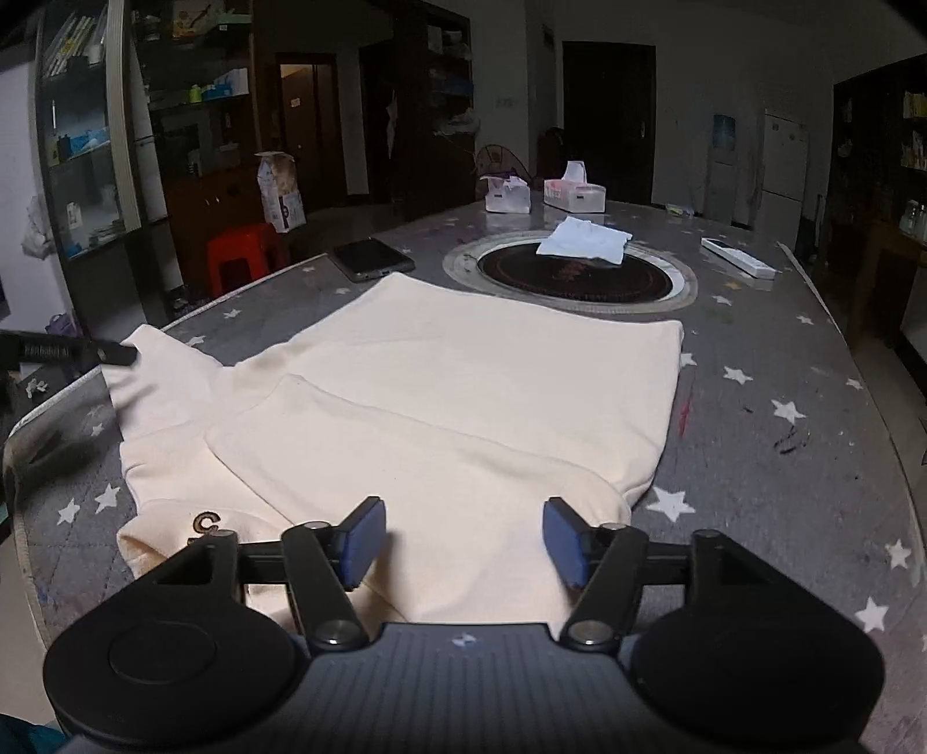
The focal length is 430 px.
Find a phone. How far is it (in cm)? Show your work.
Location: (374, 260)
Edges: (336, 266), (403, 252)
Apparent size = √((403 - 336)² + (266 - 252)²) = 68 px
Physical size ≈ 8.6 cm
Distance from the camera = focal length · physical size / apparent size = 430 · 8.6 / 68 = 54.4 cm
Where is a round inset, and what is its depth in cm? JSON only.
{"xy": [571, 279], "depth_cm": 46.7}
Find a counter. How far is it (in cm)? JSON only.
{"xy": [783, 372], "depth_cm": 29.1}
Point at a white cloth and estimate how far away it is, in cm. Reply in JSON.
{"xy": [584, 239], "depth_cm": 58.3}
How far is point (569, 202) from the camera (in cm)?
77.2
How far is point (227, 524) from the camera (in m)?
0.172
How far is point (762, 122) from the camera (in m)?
2.748
